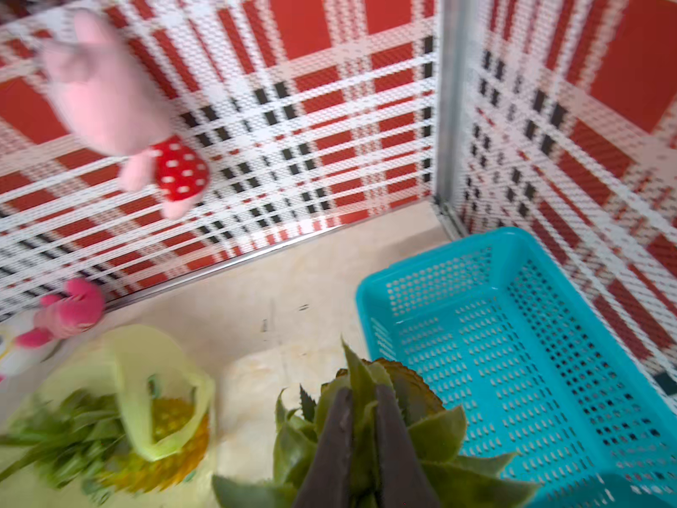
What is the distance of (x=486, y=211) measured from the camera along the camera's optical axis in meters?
0.49

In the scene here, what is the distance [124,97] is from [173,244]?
36.6 centimetres

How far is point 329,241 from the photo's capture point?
60.7cm

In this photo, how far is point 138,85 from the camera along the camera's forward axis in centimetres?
32.2

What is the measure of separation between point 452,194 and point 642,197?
15.18 inches

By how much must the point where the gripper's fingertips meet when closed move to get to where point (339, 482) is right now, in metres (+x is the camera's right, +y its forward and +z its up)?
(-0.008, -0.035, 0.004)

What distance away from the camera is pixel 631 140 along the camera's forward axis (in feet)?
0.69

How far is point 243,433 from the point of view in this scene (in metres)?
0.45

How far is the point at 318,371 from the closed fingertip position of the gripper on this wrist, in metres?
0.39

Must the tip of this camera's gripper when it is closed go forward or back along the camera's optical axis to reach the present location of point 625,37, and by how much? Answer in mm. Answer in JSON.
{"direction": "forward", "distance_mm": 98}

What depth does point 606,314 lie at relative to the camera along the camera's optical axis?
293 millimetres

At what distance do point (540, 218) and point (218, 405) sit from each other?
550 mm

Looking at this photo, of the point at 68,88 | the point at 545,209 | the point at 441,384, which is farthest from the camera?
the point at 441,384

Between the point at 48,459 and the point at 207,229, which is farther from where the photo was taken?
the point at 207,229

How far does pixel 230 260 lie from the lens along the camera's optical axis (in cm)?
67.0

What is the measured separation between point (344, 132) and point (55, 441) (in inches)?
19.94

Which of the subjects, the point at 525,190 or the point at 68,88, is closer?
the point at 68,88

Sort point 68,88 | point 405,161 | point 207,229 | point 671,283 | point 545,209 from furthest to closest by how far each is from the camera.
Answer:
point 207,229, point 405,161, point 545,209, point 68,88, point 671,283

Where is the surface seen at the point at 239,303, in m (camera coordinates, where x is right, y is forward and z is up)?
(-0.192, 0.579, -0.091)

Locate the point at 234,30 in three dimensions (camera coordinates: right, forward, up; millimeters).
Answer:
(-128, 363, 260)

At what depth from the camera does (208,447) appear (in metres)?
0.45

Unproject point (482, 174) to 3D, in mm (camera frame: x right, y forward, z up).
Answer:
(248, 465, 127)

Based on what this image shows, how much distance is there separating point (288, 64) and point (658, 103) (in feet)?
1.31

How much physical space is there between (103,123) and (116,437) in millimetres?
305

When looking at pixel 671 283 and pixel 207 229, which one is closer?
pixel 671 283

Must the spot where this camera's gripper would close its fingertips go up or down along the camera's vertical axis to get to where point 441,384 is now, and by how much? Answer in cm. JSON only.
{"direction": "down", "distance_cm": 12.7}

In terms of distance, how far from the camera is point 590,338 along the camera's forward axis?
1.005ft
